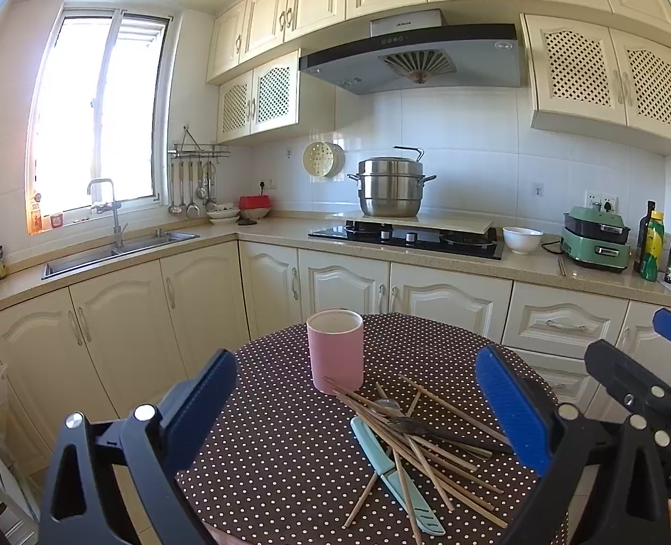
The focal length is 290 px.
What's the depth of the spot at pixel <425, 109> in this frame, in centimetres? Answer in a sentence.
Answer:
Along the camera's viewing axis, the spot at pixel <425, 109> is 128.0cm out.
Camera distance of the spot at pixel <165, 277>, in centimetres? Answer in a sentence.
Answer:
Relative to the camera, the spot at pixel <165, 277> sits at a depth of 111.1cm.
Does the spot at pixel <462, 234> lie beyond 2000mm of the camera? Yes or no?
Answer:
No
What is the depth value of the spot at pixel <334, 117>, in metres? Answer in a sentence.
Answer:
The camera is separated from the spot at pixel <334, 117> by 1.584m.
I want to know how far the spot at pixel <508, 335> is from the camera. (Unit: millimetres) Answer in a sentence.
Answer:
Relative to the camera, the spot at pixel <508, 335> sits at a depth of 796mm.
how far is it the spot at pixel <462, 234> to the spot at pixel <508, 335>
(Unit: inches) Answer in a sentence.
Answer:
In the real scene, the spot at pixel <462, 234> and the spot at pixel <508, 335> are separated by 17.7in, point to point.
